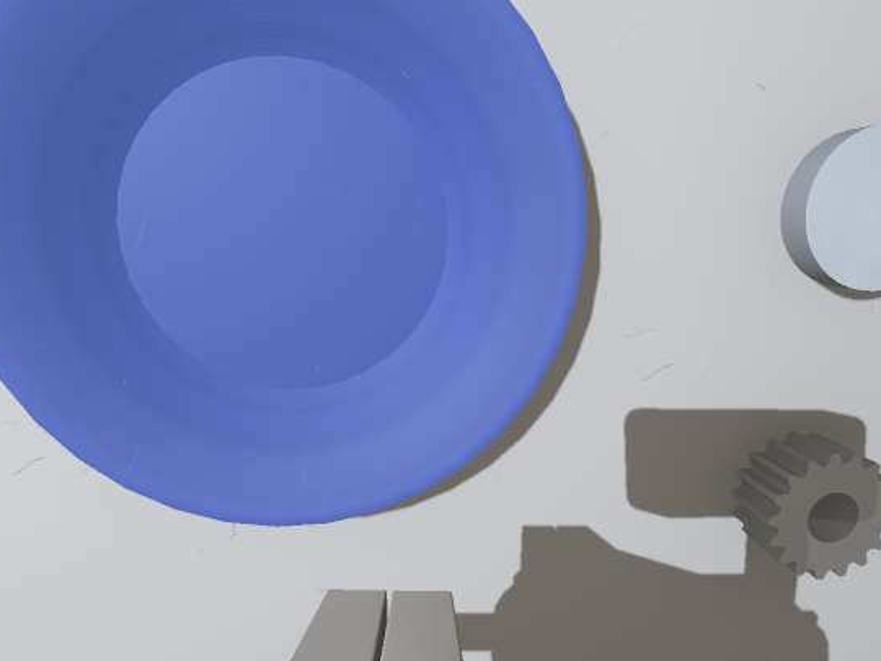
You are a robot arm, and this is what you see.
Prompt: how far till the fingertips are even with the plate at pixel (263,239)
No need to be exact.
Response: 4 in.

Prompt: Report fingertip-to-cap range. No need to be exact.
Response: 7 in.

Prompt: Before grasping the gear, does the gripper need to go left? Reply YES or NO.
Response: NO.

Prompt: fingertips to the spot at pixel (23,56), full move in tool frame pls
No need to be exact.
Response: 4 in left, then 4 in up, then 3 in forward.

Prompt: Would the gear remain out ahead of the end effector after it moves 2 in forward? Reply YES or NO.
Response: YES.

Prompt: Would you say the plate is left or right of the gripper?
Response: Left.

